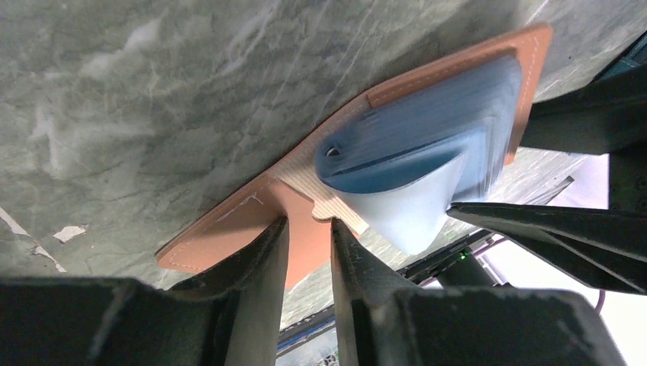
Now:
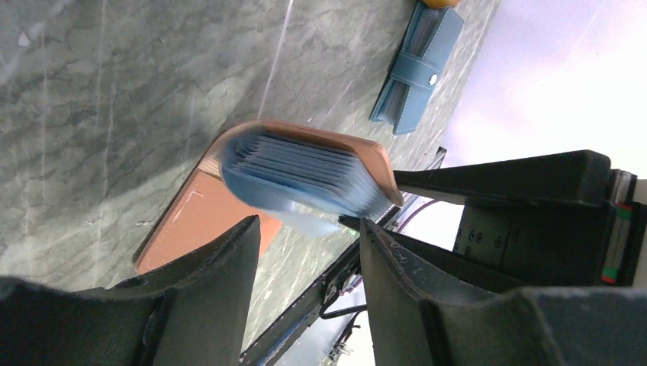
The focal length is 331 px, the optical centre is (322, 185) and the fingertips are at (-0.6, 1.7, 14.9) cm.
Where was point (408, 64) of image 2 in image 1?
[617, 71]
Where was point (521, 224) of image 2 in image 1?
out of view
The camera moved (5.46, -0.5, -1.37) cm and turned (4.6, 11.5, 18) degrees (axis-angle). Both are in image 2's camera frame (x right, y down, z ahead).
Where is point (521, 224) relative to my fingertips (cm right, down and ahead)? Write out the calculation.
Match in image 1: out of view, so can't triangulate
Depth by eye ≈ 16.2 cm
Right of the camera ≈ 9.9 cm
Down from the camera ≈ 2.0 cm
From the fingertips = (right, down, depth) - fingertips = (9.9, 2.0, 16.2) - (-0.6, 1.7, 14.9) = (10.5, 0.3, 1.3) cm
Would closing now pinch that exact spot? no
